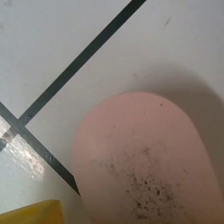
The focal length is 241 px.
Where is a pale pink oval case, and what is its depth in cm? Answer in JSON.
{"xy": [142, 157], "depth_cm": 7.3}
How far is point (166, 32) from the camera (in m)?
0.089
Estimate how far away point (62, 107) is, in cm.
9.5
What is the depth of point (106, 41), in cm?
9.1
